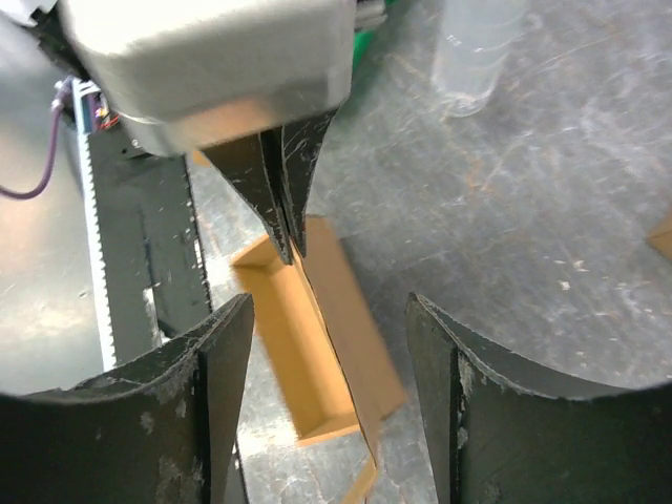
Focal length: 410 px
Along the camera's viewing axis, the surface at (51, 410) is 4.2 cm out.
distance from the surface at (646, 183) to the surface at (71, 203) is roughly 62.7 cm
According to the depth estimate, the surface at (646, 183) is 40.1 cm from the camera.
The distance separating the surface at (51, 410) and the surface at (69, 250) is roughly 51.4 cm.
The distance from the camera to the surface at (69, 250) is 47.3 cm.
